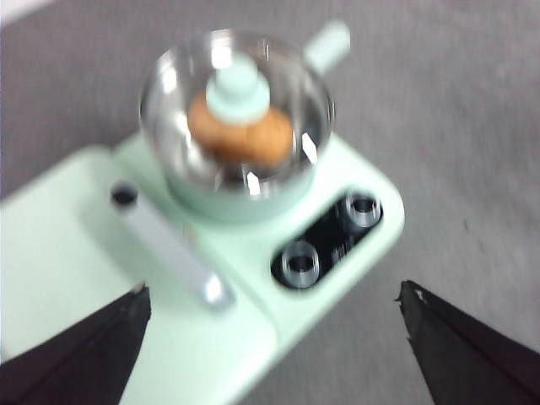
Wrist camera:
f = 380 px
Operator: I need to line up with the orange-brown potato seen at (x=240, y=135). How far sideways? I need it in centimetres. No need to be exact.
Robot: Left: 3 cm
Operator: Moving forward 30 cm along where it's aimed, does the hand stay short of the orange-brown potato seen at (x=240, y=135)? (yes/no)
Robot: No
